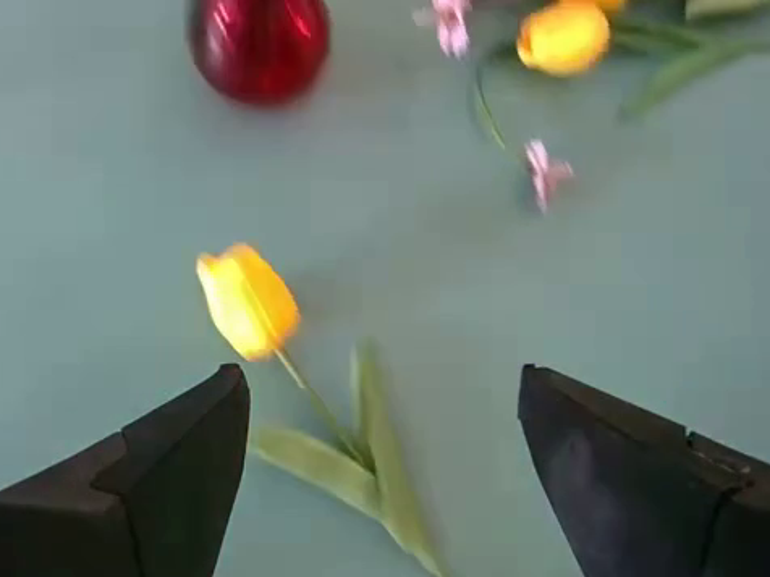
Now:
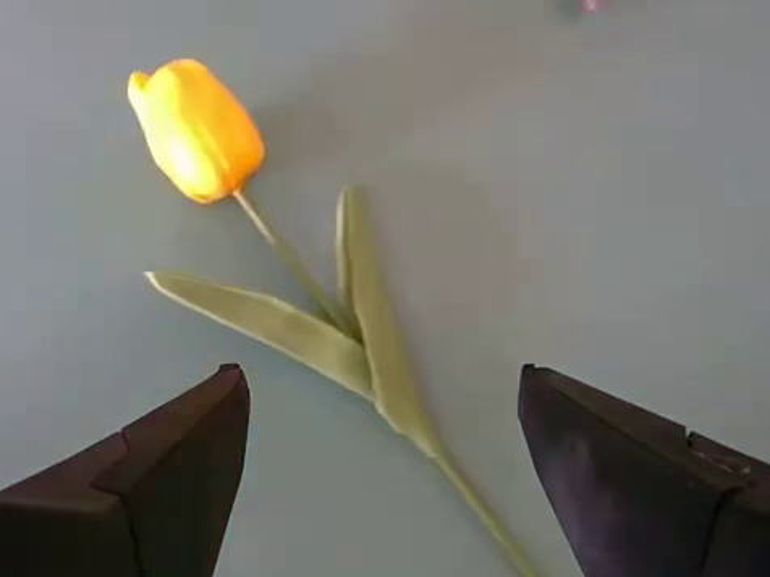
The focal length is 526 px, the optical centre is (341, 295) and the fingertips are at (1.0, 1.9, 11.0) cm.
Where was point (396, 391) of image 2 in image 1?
[403, 513]
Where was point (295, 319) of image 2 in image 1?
[323, 455]
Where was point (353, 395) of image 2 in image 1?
[370, 520]
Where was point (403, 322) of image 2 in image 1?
[409, 456]
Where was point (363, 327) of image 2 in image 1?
[375, 459]
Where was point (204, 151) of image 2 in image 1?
[256, 317]
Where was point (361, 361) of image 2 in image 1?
[374, 489]
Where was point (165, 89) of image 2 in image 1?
[229, 271]
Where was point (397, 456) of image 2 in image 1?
[404, 575]
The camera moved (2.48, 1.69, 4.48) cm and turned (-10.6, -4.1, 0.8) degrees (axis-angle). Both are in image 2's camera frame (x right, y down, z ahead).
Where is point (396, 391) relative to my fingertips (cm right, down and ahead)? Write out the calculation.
Match in image 1: (403, 513)
Lens distortion: small
Without the rotation = (403, 513) rotated by (10.6, 4.1, -0.8) degrees = (439, 407)
Disparity in x = 439 − 396 = 43 px
Pixels from centre = 439 − 341 = 98 px
Depth = (focal length × move right − pixels from centre × move ahead) / disparity = (526 × 2.48 − 98 × 4.48) / 43 = (1304.48 − 439.04) / 43 = 865.44 / 43 = 20.1 cm
Right of the camera = (x − centre x) × depth / focal length = (396 − 341) × 20.1 / 526 = 2.1 cm
Down from the camera = (y − centre y) × depth / focal length = (391 − 295) × 20.1 / 526 = 3.7 cm
From the fingertips = (right, down, depth) − fingertips = (2.1, 3.7, 20.1) − (1.0, 1.9, 11.0) = (1.1, 1.8, 9.1) cm
Between the fingers? no
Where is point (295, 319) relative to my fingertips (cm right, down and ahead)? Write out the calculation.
Match in image 1: (323, 455)
Lens distortion: small
Without the rotation = (323, 455) rotated by (10.6, 4.1, -0.8) degrees = (362, 353)
Disparity in x = 362 − 295 = 67 px
Pixels from centre = 362 − 341 = 21 px
Depth = (focal length × move right − pixels from centre × move ahead) / disparity = (526 × 2.48 − 21 × 4.48) / 67 = (1304.48 − 94.08) / 67 = 1210.4 / 67 = 18.1 cm
Right of the camera = (x − centre x) × depth / focal length = (295 − 341) × 18.1 / 526 = -1.6 cm
Down from the camera = (y − centre y) × depth / focal length = (319 − 295) × 18.1 / 526 = 0.8 cm
From the fingertips = (right, down, depth) − fingertips = (-1.6, 0.8, 18.1) − (1.0, 1.9, 11.0) = (-2.6, -1.1, 7.1) cm
Between the fingers? no
